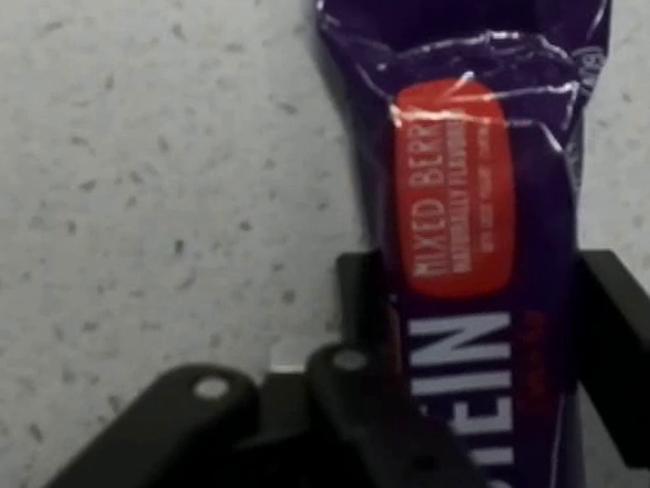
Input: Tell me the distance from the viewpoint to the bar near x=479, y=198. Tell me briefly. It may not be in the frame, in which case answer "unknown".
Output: 152 mm.
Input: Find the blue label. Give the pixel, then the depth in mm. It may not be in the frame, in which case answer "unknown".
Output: unknown
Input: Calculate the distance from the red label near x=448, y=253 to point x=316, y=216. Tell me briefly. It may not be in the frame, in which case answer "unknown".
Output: I get 27 mm.
